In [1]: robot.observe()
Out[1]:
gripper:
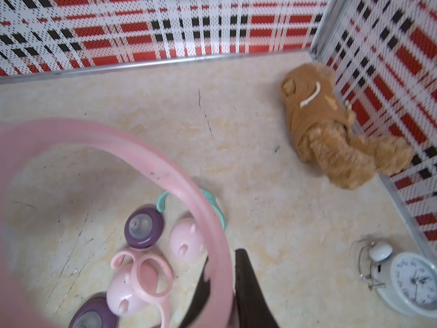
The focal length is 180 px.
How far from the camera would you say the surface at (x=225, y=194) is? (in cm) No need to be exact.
38 cm
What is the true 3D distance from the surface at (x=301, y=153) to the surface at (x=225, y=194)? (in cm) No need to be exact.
18 cm
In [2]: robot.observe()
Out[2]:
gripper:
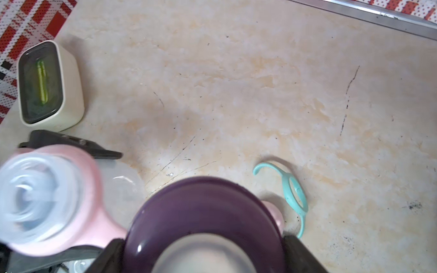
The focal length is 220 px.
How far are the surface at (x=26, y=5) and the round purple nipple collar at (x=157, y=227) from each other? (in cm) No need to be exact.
76 cm
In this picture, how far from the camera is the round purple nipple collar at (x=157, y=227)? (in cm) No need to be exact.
9 cm
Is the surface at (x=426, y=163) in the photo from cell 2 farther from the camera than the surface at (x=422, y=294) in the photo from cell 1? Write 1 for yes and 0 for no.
1
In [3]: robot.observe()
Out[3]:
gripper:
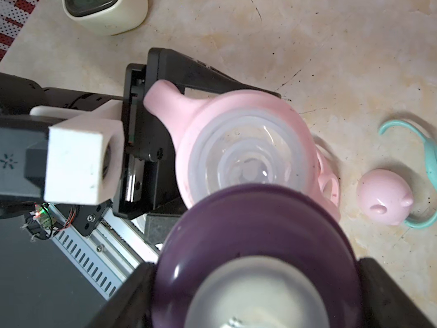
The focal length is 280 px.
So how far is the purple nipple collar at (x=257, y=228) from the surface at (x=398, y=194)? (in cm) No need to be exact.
32 cm
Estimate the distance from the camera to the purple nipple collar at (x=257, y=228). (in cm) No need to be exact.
9 cm
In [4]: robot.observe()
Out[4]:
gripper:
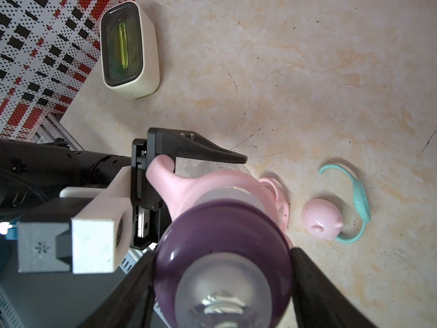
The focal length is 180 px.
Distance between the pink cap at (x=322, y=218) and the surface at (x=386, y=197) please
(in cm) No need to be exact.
13 cm
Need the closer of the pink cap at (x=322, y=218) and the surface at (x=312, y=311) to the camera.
the surface at (x=312, y=311)
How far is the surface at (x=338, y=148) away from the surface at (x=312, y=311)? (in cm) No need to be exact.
38 cm
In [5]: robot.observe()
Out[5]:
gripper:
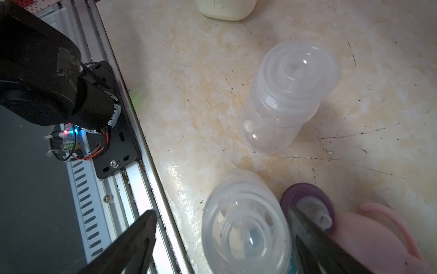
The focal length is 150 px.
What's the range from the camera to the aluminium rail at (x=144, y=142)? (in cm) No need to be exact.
25 cm
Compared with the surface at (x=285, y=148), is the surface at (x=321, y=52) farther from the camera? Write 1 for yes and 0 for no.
0
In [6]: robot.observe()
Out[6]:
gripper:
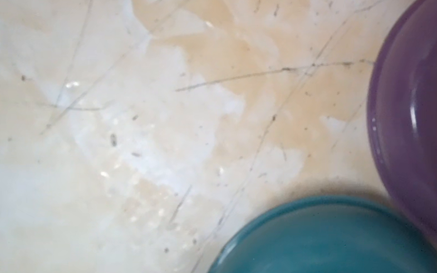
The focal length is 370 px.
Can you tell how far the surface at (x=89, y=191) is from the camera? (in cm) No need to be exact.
11 cm
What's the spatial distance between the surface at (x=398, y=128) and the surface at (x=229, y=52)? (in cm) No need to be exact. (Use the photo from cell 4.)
38 cm
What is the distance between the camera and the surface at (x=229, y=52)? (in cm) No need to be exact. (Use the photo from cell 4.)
44 cm
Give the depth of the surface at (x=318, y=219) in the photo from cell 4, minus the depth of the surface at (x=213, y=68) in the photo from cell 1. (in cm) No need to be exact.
-20 cm
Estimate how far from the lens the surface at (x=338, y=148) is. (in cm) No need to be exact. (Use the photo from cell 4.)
36 cm
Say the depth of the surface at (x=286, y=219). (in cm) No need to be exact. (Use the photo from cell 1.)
36 cm
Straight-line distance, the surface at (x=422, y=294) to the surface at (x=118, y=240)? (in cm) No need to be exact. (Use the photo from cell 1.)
50 cm
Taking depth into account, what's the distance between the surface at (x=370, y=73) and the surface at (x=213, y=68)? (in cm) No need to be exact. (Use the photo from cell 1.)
41 cm
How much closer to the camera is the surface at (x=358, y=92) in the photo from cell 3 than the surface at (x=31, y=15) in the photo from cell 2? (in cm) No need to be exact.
17 cm
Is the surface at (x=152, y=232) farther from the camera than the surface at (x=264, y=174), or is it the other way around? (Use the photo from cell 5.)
the surface at (x=264, y=174)
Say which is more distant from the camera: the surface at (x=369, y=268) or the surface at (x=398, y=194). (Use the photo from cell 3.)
the surface at (x=398, y=194)
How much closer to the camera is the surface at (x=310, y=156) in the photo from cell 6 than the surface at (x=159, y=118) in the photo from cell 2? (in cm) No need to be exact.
39 cm
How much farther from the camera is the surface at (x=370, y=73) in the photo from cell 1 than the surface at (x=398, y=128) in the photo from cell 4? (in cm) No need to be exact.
11 cm
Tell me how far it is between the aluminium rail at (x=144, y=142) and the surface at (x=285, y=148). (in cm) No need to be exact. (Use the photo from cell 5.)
23 cm
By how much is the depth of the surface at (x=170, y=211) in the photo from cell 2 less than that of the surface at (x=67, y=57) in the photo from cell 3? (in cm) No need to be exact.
46 cm
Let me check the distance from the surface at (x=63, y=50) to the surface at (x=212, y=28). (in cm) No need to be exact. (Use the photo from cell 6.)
4 cm
